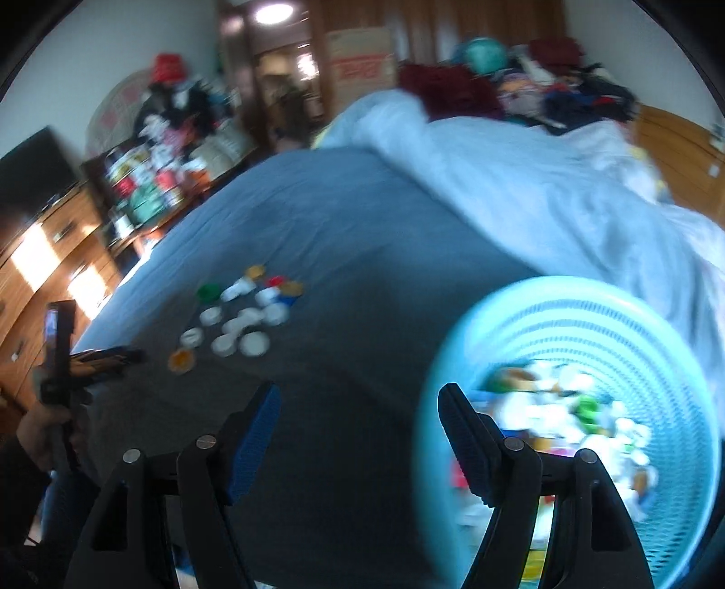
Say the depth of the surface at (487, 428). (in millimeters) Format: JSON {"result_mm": 79}
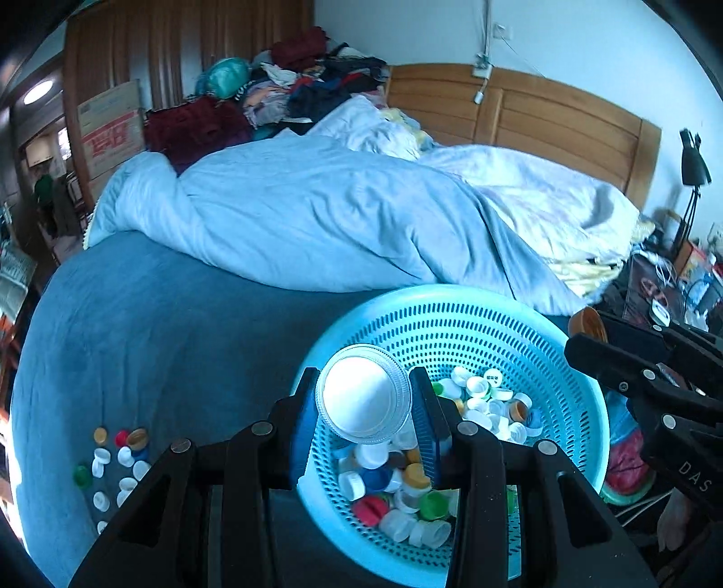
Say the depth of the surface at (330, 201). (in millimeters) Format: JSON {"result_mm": 606}
